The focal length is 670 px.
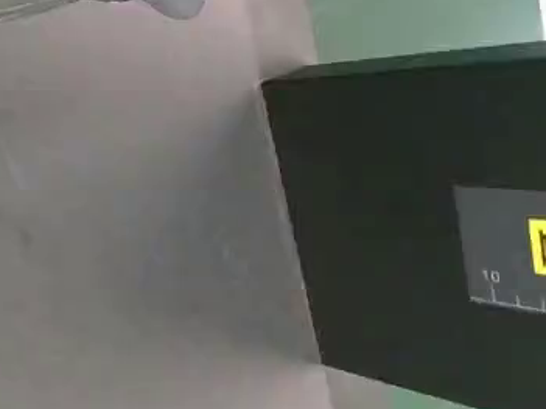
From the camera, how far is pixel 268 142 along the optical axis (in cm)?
29.1

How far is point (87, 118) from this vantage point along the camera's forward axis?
22.7cm

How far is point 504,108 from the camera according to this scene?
211 mm

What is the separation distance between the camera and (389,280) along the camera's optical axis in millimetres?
271

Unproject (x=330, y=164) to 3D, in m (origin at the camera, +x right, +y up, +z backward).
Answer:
(0.024, 0.017, -0.272)

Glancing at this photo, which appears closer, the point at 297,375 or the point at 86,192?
the point at 86,192

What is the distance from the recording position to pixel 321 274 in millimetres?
299

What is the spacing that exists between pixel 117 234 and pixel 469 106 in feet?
0.42

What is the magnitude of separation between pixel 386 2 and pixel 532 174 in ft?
0.65

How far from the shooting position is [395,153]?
0.25 m

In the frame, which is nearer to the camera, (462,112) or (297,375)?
(462,112)

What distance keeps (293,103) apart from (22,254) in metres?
0.12

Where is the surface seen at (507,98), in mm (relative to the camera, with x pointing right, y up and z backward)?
(75, 34, -209)

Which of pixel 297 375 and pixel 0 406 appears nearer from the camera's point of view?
pixel 0 406

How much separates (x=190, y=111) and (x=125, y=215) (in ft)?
0.16

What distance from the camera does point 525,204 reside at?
217mm

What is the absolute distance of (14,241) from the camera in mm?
211

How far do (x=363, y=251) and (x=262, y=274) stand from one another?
4.6 centimetres

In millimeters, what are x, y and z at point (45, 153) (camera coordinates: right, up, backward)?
(-74, 17, -217)

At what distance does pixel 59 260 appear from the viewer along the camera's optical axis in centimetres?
22.3

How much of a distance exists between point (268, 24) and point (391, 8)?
118 millimetres
